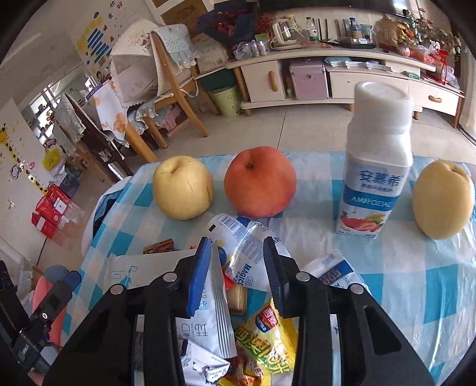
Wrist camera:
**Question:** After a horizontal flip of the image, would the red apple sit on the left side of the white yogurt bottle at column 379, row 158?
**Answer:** no

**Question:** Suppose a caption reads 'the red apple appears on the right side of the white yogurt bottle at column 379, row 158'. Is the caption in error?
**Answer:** yes

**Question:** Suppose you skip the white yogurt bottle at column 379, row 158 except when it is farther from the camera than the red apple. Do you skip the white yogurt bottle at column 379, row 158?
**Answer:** yes

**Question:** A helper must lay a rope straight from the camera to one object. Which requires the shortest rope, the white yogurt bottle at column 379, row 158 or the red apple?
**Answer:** the white yogurt bottle

